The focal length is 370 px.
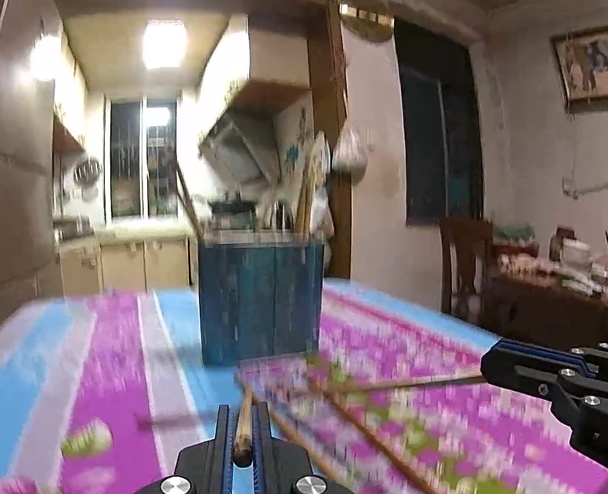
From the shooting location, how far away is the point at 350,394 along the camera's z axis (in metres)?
0.335

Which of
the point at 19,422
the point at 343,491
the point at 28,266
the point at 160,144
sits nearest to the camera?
the point at 343,491

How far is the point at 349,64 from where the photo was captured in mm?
1749

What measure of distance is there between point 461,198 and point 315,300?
85.62 inches

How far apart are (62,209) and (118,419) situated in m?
3.532

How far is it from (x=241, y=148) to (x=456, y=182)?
5.056 ft

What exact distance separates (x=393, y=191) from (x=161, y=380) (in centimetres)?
173.7

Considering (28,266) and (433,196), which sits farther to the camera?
(433,196)

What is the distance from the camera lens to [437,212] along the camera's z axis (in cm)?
216.0

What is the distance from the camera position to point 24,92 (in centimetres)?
82.4

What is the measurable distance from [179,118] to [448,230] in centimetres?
289.5

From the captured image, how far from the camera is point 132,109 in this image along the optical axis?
3.372 meters

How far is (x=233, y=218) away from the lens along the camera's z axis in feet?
7.980

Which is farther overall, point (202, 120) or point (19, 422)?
point (202, 120)

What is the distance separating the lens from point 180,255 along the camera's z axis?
3.115 metres

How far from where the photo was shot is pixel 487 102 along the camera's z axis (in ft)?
7.575

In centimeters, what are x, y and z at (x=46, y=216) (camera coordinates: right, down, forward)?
(-89.5, -15.2, 107.2)

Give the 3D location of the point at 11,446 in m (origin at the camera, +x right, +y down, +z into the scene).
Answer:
(-0.224, 0.147, 0.185)

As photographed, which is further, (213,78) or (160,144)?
(160,144)

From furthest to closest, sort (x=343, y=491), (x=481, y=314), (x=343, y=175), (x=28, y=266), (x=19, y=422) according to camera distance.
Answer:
(x=481, y=314)
(x=343, y=175)
(x=28, y=266)
(x=19, y=422)
(x=343, y=491)

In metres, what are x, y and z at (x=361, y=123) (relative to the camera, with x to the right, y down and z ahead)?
(0.305, -0.631, 1.789)

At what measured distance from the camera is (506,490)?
0.187 meters

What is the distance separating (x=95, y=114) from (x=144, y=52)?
3.356 feet
